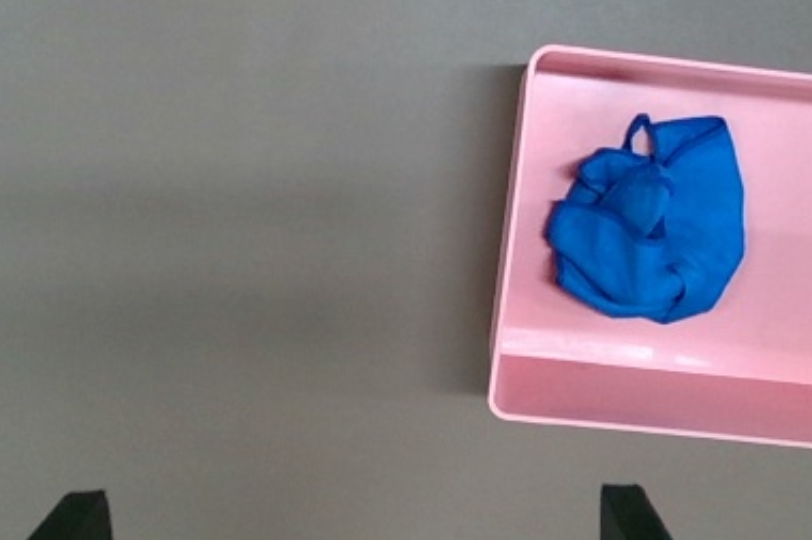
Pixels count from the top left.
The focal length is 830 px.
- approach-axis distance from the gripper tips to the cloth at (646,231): 41 cm
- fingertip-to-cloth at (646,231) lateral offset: right by 18 cm
